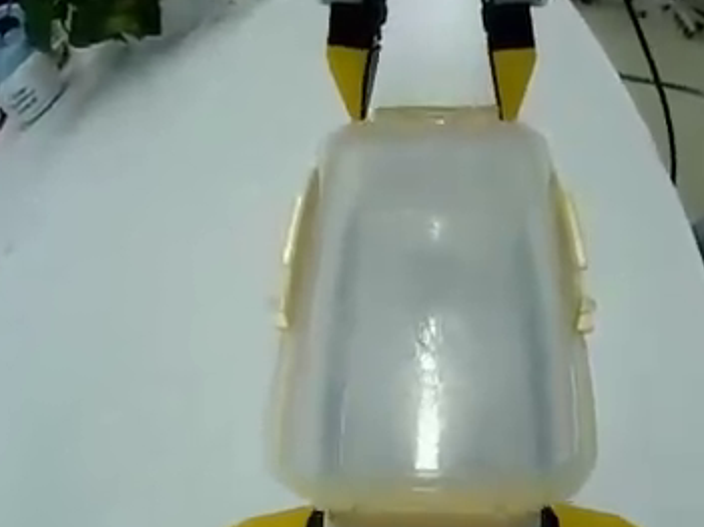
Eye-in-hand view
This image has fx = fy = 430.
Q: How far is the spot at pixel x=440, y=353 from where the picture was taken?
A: 18.9 centimetres
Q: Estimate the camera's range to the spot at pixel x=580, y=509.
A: 8.4 centimetres
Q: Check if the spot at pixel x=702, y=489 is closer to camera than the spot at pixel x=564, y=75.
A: Yes
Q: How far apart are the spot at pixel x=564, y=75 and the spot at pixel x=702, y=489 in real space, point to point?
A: 35.7 centimetres
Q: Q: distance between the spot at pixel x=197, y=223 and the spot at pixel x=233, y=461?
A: 16.8 centimetres
